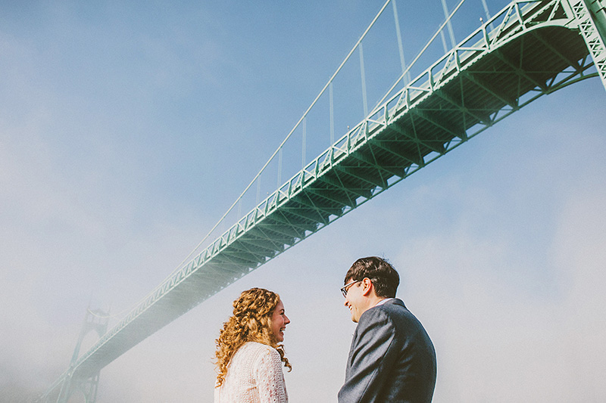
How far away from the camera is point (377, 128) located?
13.5 meters

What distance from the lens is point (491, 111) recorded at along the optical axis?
12164 mm

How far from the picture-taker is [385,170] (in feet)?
49.2

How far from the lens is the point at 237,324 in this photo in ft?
7.09

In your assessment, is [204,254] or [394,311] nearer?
[394,311]

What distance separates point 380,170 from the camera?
15070 millimetres

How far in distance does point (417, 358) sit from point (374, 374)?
23cm

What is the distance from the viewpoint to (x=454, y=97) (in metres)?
11.9

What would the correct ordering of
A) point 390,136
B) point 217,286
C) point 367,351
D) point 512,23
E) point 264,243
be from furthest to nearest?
point 217,286 → point 264,243 → point 390,136 → point 512,23 → point 367,351

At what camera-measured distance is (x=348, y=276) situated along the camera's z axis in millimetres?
2061

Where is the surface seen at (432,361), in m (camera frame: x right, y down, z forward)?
(0.57, 0.71, 1.68)

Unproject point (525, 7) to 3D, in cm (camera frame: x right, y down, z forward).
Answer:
(537, -469, 920)

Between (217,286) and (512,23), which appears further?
(217,286)

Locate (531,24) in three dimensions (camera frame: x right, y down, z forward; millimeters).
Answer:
(5379, -4175, 8961)

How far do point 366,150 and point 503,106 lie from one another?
15.4 ft

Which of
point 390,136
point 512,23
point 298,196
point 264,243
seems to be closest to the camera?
point 512,23

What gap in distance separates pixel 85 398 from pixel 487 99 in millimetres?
47025

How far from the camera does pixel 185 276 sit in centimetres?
2552

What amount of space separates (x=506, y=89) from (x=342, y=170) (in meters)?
6.24

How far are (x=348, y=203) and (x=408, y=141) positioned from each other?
15.0 feet

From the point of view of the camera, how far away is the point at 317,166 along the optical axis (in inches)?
621

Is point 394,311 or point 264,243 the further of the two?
point 264,243

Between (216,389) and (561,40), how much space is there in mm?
11382
